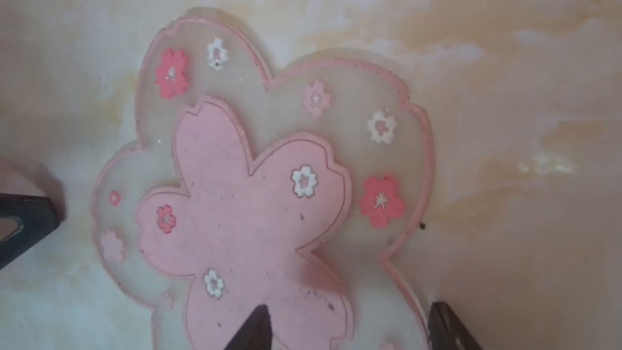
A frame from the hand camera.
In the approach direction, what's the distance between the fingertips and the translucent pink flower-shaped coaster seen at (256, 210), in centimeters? About 3.2 cm.
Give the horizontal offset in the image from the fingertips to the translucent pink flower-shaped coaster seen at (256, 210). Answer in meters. From here, 0.033 m left.
